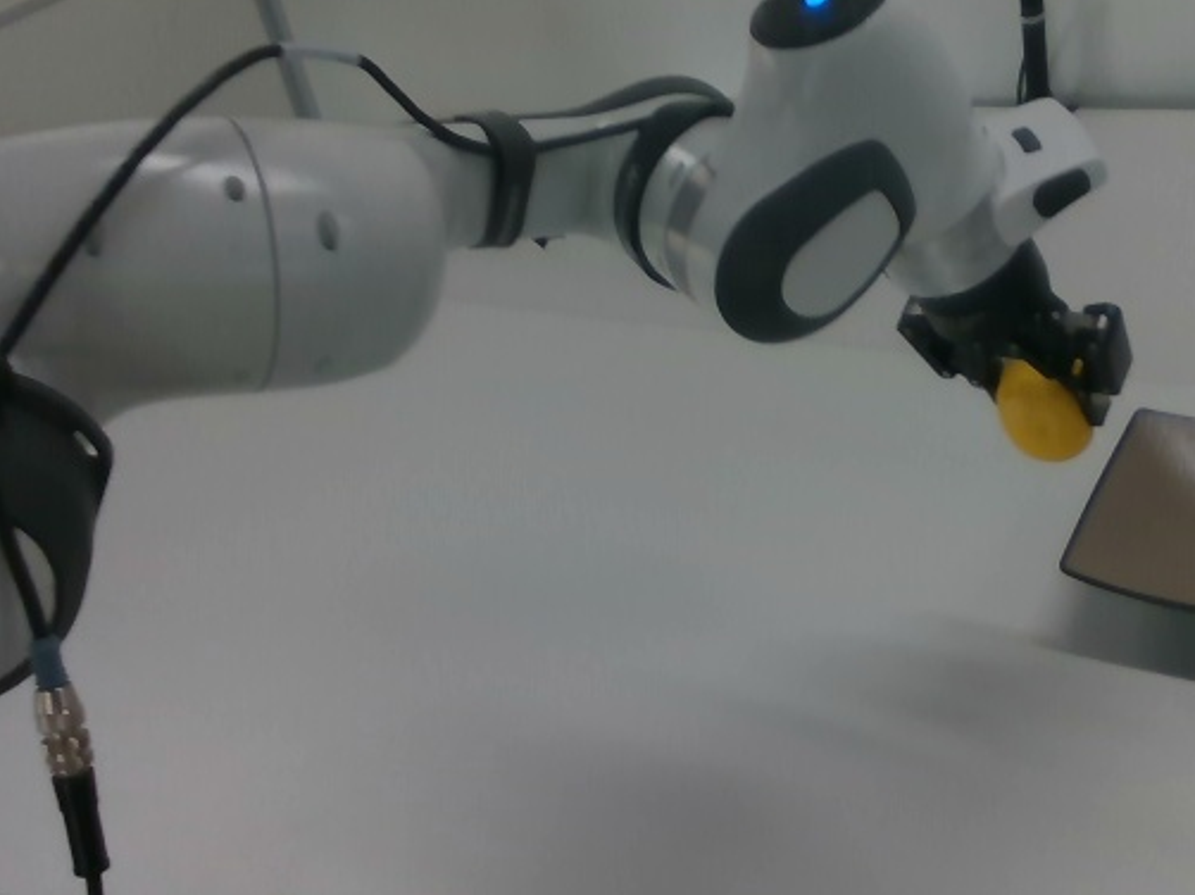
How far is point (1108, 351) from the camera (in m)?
0.820
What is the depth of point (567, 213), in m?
0.744
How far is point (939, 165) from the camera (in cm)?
71.3
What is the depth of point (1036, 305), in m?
0.811
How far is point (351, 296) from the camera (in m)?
0.554
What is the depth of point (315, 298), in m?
0.545
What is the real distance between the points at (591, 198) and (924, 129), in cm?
17.6
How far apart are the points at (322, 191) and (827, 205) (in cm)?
23.5
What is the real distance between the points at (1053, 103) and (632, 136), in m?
0.232
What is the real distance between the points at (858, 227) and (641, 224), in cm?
11.5
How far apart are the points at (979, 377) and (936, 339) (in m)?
0.036
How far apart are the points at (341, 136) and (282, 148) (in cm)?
3.1
